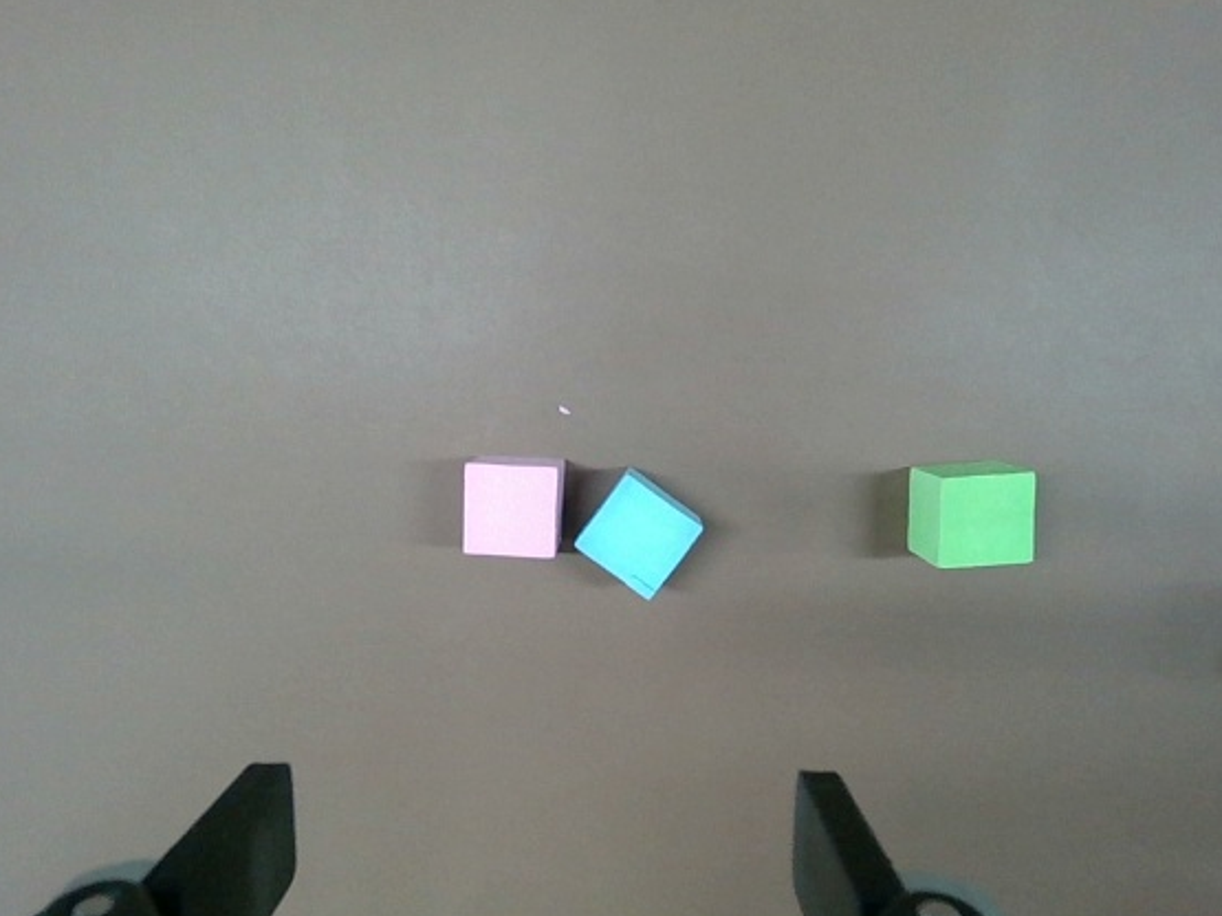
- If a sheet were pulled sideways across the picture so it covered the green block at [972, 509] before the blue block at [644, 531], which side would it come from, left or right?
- Right.
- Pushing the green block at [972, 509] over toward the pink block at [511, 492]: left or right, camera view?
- Left.
